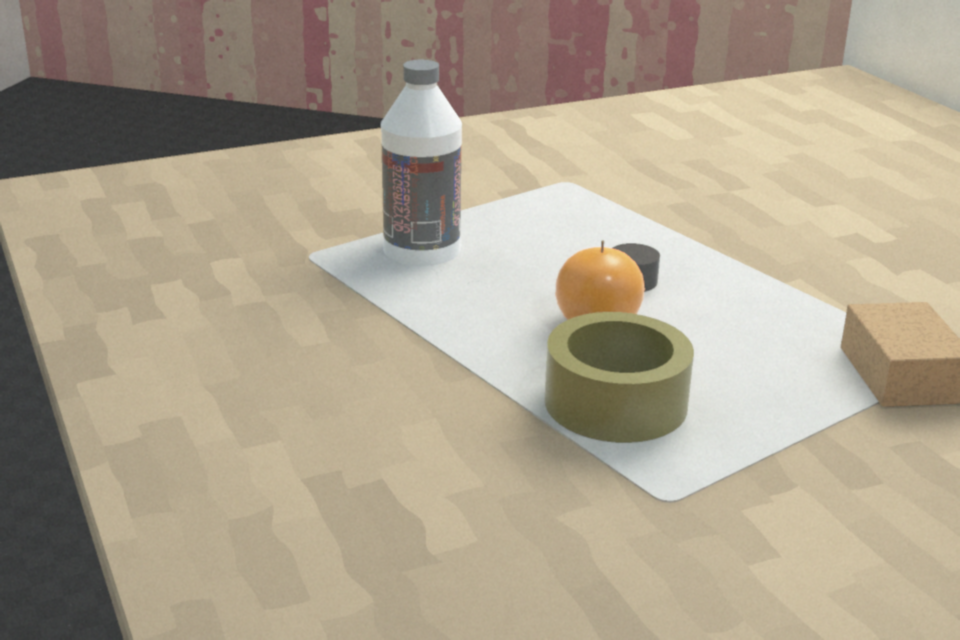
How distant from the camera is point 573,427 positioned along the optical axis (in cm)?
90.2

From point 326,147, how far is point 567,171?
0.871 feet

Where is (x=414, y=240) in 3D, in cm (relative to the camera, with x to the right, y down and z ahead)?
(-5.7, -7.0, 112.5)

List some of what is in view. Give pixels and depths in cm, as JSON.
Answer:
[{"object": "box", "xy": [903, 353], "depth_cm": 93.1}, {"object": "bottle", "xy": [421, 171], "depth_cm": 109.4}]

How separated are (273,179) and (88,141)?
291.0 cm

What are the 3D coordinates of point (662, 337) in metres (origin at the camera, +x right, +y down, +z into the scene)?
(0.133, 0.013, 0.935)

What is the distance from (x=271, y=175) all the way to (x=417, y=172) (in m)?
0.281

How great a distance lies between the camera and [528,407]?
932 millimetres

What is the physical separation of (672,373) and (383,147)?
36.2 cm

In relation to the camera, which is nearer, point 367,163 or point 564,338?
point 564,338

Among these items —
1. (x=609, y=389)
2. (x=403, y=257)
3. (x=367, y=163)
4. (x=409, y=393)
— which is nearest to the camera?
(x=609, y=389)

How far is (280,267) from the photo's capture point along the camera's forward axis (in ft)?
3.717

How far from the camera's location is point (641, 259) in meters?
1.094

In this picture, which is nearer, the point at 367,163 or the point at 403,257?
the point at 403,257

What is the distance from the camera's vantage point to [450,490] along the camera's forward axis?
2.766 feet

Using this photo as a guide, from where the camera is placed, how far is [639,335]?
95.0cm

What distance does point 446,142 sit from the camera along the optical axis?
3.578ft

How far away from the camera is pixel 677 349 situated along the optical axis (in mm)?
913
